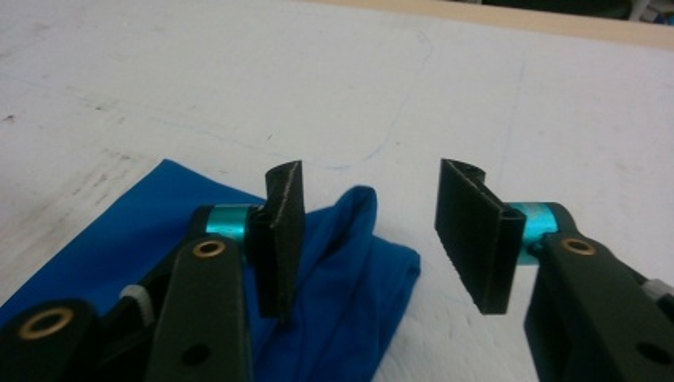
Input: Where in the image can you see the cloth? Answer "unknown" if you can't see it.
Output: (350, 263)
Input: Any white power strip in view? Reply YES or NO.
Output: NO.
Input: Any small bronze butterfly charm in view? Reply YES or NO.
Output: NO.
